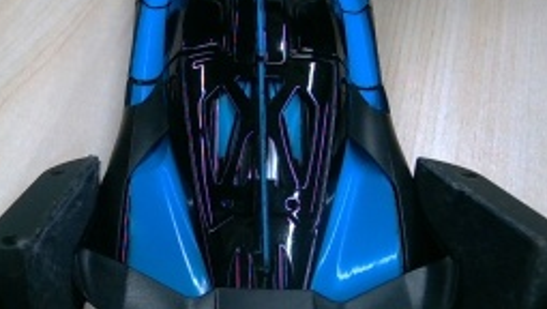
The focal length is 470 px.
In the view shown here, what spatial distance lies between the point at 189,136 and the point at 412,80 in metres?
0.09

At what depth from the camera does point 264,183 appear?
3.20 inches

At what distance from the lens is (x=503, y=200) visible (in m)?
0.08

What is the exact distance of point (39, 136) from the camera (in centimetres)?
12.6

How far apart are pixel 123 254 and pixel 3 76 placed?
9.3cm

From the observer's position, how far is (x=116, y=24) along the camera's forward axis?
150 millimetres

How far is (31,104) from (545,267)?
13.0 cm

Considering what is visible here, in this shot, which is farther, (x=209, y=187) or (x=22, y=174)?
(x=22, y=174)

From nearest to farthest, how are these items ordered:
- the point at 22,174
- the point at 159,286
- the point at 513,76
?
1. the point at 159,286
2. the point at 22,174
3. the point at 513,76

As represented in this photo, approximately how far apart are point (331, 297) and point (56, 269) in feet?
0.14

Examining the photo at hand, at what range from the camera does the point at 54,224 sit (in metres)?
0.07

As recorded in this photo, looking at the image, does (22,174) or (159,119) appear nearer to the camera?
(159,119)

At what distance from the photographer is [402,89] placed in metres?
0.15

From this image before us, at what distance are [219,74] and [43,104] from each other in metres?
0.07

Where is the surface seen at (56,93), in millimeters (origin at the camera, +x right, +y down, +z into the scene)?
(-66, -19, 134)

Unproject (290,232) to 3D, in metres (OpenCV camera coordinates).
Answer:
(0.003, 0.013, 0.079)

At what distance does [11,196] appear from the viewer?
4.59 inches

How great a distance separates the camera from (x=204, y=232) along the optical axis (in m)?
0.08

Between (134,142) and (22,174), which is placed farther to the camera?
(22,174)

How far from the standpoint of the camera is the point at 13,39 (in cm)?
14.3

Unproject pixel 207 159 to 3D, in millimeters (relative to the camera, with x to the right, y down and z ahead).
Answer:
(-12, 1, 84)

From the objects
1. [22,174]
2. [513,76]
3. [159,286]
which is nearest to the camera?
[159,286]

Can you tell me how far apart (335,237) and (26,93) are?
0.344ft
